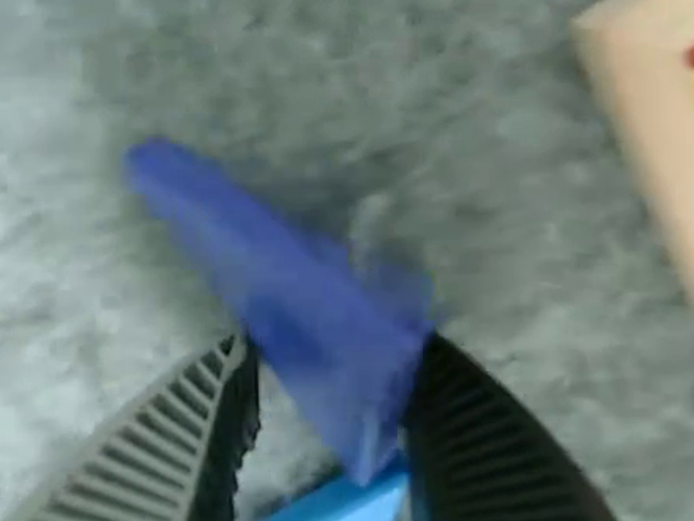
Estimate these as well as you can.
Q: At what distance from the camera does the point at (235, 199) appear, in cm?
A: 10.4
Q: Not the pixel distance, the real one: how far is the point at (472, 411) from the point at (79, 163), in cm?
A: 6.7
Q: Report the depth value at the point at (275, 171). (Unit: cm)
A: 10.5
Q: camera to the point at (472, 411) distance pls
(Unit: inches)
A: 4.0
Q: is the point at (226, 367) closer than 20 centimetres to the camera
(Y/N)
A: Y
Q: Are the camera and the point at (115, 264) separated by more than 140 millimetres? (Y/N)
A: N
